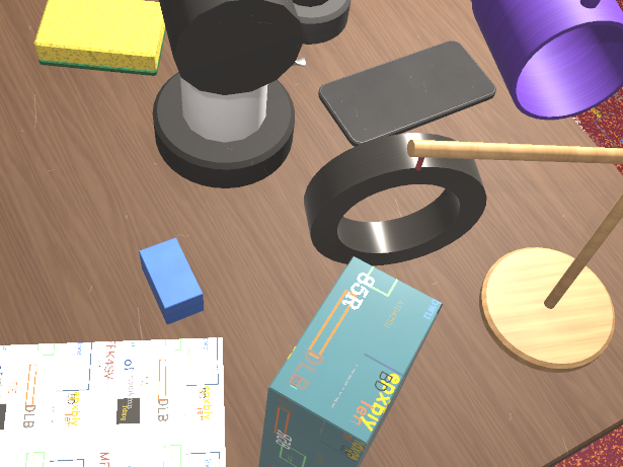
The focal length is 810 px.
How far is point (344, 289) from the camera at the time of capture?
0.47 metres

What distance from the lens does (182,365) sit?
611 millimetres

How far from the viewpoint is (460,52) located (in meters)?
0.80

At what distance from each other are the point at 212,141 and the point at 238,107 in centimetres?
4.7

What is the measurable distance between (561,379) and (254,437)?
242 mm

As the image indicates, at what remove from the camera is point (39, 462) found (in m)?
0.56

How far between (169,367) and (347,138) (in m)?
0.26

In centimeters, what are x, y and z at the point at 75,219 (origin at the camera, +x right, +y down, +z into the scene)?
(-19.4, -1.2, 67.0)

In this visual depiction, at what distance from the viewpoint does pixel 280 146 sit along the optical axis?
68.8 centimetres

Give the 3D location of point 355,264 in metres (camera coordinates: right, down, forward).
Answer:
(0.026, 0.018, 0.477)

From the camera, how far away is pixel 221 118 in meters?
0.66

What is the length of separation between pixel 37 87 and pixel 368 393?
0.47 meters

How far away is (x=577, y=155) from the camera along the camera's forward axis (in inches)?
18.21

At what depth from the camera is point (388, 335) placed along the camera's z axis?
45.5 cm

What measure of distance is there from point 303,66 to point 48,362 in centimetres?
35.9

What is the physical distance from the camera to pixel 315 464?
1.606ft

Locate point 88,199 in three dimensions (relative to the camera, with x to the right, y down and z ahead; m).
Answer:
(-0.186, -0.029, 0.681)
